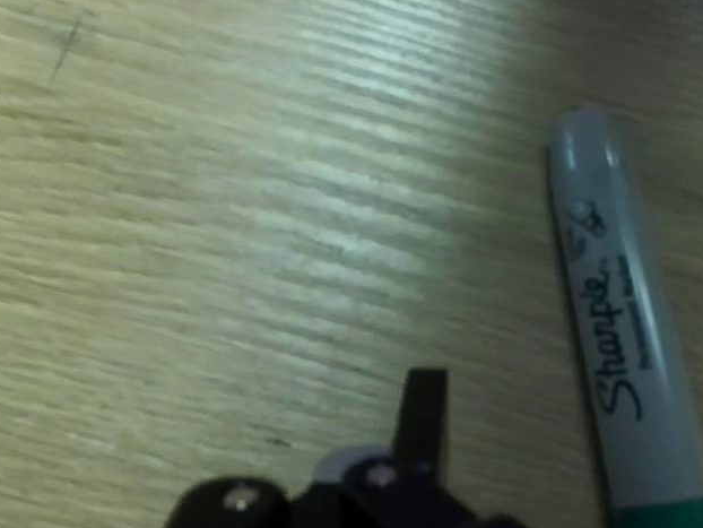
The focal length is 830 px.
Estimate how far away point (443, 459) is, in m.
0.14
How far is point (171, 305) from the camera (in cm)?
17.4
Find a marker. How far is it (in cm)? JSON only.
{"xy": [669, 525], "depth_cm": 16.1}
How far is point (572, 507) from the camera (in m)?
0.17
